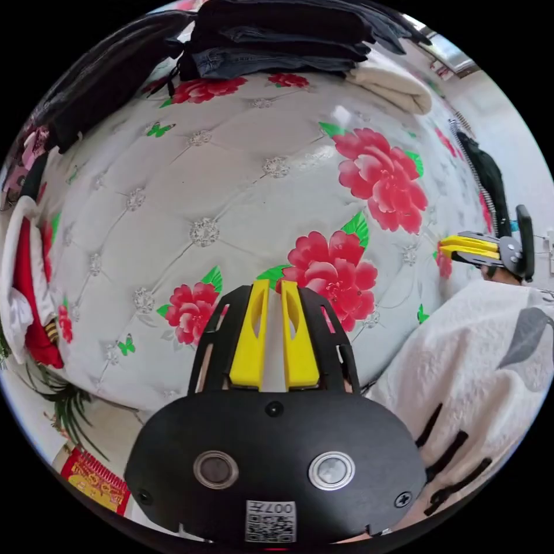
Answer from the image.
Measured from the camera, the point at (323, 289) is 21.5 cm away.
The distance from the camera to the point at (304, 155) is 20.6 cm.
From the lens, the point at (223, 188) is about 19.6 cm away.
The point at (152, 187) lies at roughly 18.2 cm from the camera.
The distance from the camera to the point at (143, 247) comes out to 18.6 cm.
